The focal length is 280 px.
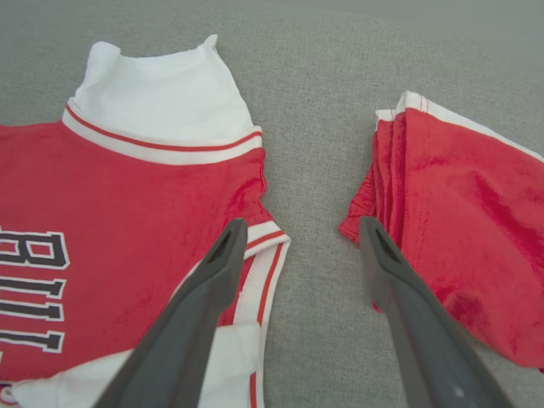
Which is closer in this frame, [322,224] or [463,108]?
[322,224]

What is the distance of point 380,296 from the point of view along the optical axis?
82 millimetres

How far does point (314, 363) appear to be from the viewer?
174 mm

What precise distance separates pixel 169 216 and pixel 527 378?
10.59 inches

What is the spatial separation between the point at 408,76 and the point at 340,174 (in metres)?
0.132

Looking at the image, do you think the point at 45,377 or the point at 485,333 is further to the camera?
the point at 45,377

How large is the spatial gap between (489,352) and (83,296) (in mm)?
271

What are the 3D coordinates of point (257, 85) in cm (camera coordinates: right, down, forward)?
(-1.3, -10.4, 24.7)

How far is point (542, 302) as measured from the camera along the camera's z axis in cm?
15.0

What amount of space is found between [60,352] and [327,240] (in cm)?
18.6

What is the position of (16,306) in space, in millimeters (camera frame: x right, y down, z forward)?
(-169, 68, 188)

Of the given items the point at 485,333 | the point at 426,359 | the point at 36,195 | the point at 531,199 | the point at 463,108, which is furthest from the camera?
the point at 463,108

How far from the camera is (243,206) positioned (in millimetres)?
198

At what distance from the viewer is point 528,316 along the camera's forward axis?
0.476ft

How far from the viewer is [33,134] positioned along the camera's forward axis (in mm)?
229

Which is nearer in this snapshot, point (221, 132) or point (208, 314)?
point (208, 314)

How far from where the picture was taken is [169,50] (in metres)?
0.265

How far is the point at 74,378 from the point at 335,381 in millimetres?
149

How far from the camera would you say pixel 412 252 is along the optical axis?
0.153 metres

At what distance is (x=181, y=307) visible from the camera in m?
0.070

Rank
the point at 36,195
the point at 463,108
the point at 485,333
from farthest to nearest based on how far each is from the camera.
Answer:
1. the point at 463,108
2. the point at 36,195
3. the point at 485,333

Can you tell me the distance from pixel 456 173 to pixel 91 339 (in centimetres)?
25.6

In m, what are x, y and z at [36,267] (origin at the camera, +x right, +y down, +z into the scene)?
(-0.160, 0.043, 0.194)
